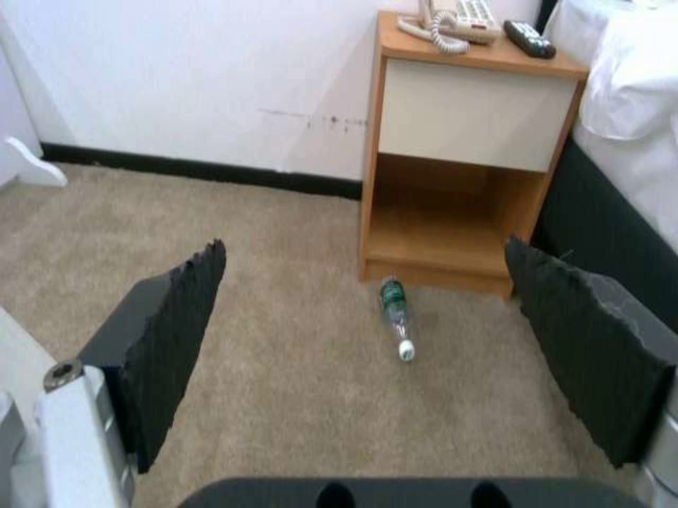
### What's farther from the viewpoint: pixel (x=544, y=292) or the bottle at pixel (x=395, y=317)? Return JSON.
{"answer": "bottle at pixel (x=395, y=317)"}

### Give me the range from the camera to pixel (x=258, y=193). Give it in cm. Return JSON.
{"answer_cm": 115.9}

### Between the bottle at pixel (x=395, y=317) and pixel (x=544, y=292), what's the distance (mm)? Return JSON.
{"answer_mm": 701}

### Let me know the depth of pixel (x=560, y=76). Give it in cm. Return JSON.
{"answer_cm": 65.4}

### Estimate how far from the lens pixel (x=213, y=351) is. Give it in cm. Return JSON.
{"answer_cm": 74.6}

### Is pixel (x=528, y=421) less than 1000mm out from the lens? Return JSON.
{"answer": true}

